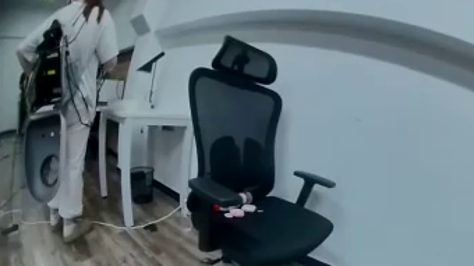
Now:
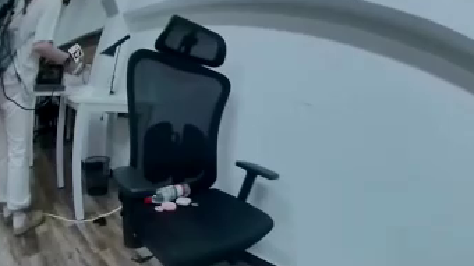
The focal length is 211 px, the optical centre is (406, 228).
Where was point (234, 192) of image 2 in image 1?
[293, 199]
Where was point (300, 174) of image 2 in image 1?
[352, 181]
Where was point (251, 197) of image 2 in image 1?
[308, 203]
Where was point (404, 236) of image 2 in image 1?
[448, 235]
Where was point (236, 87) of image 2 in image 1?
[286, 102]
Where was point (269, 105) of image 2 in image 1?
[321, 119]
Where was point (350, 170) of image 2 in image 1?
[399, 178]
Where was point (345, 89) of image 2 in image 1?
[392, 105]
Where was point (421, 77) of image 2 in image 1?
[461, 92]
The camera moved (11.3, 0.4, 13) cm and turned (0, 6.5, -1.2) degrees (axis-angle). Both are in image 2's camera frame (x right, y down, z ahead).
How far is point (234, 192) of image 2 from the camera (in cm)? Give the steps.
In image 1: (293, 199)
Lens distortion: too large to triangulate
Estimated depth ≈ 100.8 cm
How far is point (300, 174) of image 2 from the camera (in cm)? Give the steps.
In image 1: (352, 181)
Lens distortion: too large to triangulate
Estimated depth ≈ 98.7 cm
